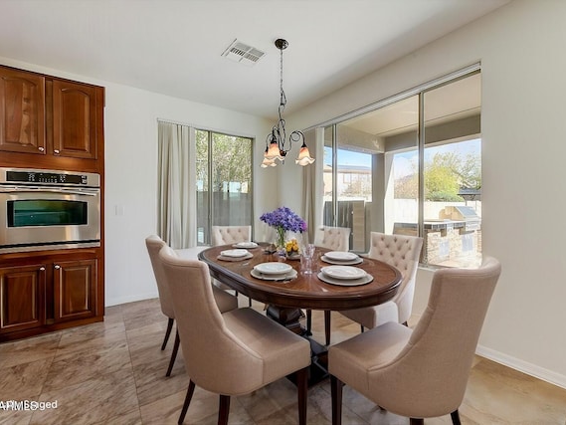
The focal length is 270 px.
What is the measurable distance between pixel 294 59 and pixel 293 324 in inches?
105

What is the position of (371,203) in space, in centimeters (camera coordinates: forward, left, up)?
(360, -118, 12)

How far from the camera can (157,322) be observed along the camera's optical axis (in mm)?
2935

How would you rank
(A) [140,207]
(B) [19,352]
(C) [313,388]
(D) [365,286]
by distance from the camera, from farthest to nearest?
(A) [140,207] > (B) [19,352] > (C) [313,388] > (D) [365,286]

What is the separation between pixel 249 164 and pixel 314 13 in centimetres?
286

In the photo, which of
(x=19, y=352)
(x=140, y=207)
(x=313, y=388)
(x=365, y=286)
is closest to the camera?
(x=365, y=286)

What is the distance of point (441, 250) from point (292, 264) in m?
1.77

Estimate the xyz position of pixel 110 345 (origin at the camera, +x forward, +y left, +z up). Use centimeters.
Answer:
(244, 154, -120)

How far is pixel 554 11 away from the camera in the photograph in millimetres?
1927

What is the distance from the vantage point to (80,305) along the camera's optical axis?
2.78 m

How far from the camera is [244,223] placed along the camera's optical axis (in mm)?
4742

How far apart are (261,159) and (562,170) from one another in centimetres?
382

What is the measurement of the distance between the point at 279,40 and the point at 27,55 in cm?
264

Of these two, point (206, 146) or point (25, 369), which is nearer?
point (25, 369)

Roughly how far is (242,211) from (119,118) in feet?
7.22

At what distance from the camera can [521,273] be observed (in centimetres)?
211

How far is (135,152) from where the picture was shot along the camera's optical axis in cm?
362

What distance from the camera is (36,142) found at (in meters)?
2.60

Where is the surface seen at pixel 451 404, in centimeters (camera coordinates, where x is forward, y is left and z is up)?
(114, -71, -81)

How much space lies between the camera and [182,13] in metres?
2.21

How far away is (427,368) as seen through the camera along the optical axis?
107cm

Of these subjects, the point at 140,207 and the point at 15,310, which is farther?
the point at 140,207

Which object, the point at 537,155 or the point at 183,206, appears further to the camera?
the point at 183,206
